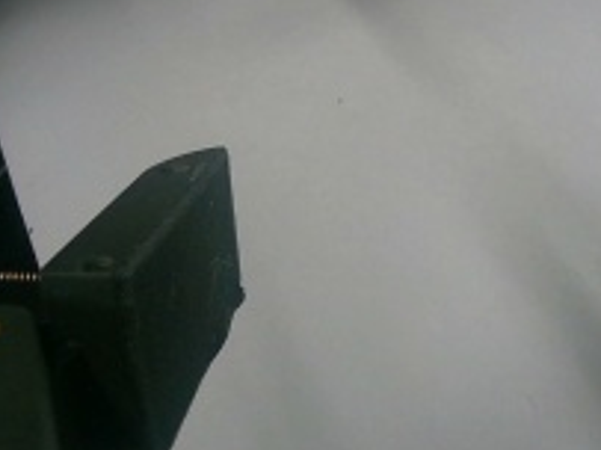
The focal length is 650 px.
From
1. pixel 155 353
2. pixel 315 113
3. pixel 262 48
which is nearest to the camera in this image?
pixel 155 353

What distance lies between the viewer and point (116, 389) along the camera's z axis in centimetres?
7.6

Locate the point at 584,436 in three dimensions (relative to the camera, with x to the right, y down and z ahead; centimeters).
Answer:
(6.2, 4.6, 13.4)

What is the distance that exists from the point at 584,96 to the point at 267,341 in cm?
11.0

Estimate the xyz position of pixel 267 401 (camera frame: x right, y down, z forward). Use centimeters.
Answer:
(-0.8, 4.6, 17.3)

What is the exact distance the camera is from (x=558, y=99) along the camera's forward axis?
16.9cm

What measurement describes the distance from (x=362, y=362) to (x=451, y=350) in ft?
0.077

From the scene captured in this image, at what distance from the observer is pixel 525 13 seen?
0.186m

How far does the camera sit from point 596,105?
0.535 feet

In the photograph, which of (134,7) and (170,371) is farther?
(134,7)

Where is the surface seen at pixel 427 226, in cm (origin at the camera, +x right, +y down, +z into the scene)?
(3.5, 0.0, 17.2)

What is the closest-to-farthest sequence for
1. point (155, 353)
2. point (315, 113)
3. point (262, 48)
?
point (155, 353), point (315, 113), point (262, 48)

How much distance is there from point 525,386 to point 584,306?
2.4 centimetres

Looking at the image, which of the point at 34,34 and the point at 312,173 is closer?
the point at 312,173

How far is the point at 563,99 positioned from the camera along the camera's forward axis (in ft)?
0.553

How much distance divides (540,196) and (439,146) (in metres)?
0.034

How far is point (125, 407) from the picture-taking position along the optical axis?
0.253 feet

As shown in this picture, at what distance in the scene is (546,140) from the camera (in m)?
0.166

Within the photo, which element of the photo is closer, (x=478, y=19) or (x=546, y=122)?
(x=546, y=122)

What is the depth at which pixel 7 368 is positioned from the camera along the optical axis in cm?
6.9

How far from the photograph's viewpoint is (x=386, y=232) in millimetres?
177

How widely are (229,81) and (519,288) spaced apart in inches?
5.04
